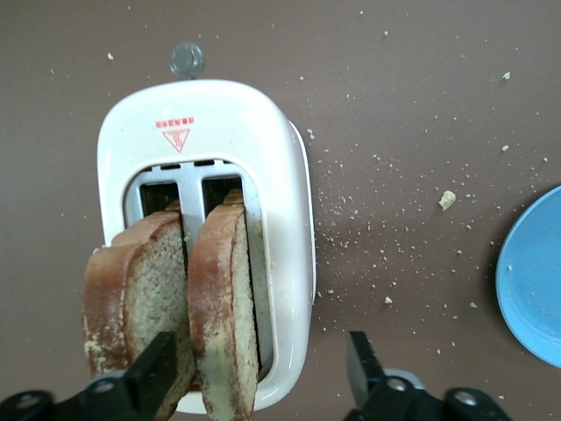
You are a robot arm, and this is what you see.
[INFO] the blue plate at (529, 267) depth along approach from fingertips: 17.8cm
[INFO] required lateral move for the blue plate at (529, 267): right
